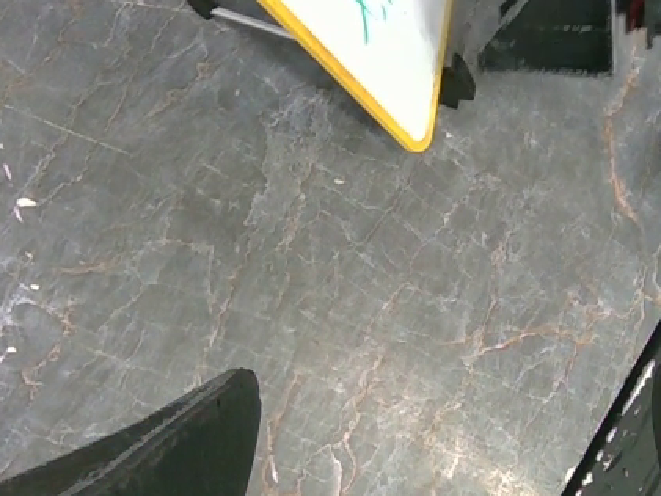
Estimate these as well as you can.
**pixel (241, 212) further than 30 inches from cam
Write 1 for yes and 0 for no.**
0

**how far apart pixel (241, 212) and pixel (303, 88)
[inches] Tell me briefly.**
Just about 3.4 inches.

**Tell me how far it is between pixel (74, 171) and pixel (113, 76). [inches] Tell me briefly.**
About 2.2 inches.

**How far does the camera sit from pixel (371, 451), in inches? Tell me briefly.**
The depth is 14.6 inches.

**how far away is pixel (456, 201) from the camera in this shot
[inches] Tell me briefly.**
Roughly 16.5 inches from the viewpoint.

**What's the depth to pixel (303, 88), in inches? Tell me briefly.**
16.3 inches.

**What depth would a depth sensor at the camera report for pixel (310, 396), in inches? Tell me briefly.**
Depth: 14.6 inches.

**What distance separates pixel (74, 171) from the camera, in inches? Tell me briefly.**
The camera is 14.8 inches from pixel (74, 171).

